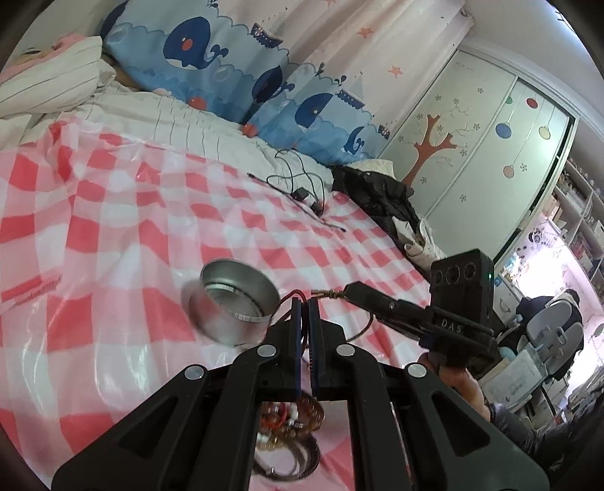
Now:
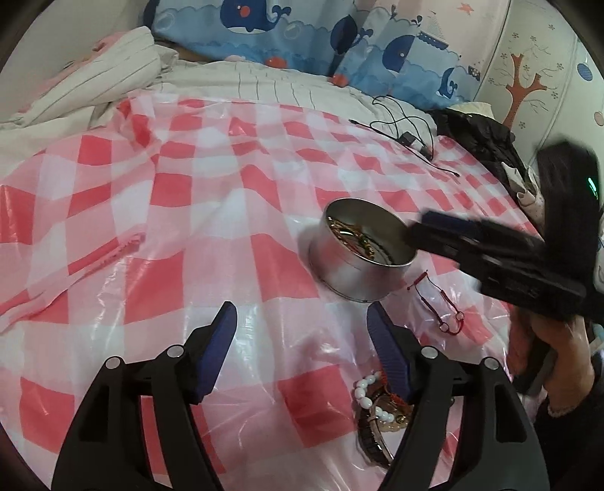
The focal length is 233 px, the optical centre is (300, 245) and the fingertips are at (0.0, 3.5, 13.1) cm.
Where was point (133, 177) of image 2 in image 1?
[53, 215]
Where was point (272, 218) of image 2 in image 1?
[161, 272]
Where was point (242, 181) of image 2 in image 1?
[139, 236]
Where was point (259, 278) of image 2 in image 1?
[148, 324]
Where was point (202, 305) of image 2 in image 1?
[107, 342]
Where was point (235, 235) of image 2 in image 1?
[131, 286]
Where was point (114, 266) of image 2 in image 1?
[38, 301]
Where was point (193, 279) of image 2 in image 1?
[99, 319]
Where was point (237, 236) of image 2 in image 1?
[132, 288]
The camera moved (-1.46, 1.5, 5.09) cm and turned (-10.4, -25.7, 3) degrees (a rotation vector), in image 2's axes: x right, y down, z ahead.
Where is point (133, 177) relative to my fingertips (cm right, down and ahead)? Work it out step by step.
Same point in image 1: (53, 215)
Lens distortion: too large to triangulate
Estimated depth: about 19.0 cm
Right of the camera: about -17.4 cm
Down from the camera: about -7.2 cm
From the fingertips = (right, down, depth) - fingertips = (-17.4, -7.2, 19.0) - (0.0, 3.5, 13.1) = (-17.4, -10.7, 5.9) cm
Between the fingers? no
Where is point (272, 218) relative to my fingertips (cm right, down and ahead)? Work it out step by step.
Same point in image 1: (161, 272)
Lens distortion: too large to triangulate
Estimated depth: about 21.7 cm
Right of the camera = (x - centre x) * depth / focal length = (272 - 300) * 21.7 / 233 = -2.6 cm
Down from the camera = (y - centre y) * depth / focal length = (218 - 245) * 21.7 / 233 = -2.5 cm
From the fingertips = (right, down, depth) - fingertips = (-2.6, -2.5, 21.7) - (0.0, 3.5, 13.1) = (-2.6, -6.0, 8.6) cm
Between the fingers? no
